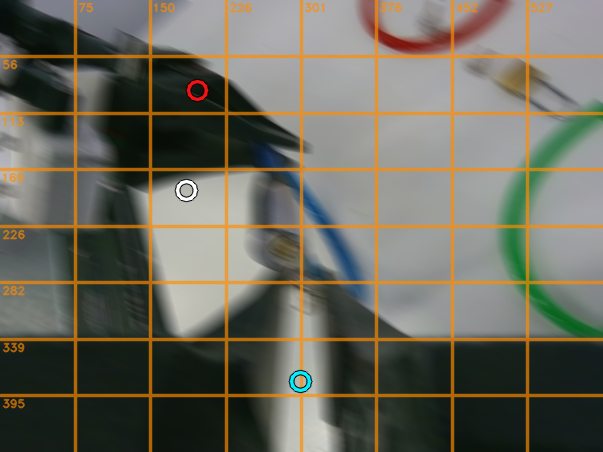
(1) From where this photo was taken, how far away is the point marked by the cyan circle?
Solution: 36 cm
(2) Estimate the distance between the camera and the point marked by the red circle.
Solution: 22 cm
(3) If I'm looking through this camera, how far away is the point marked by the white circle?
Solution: 51 cm
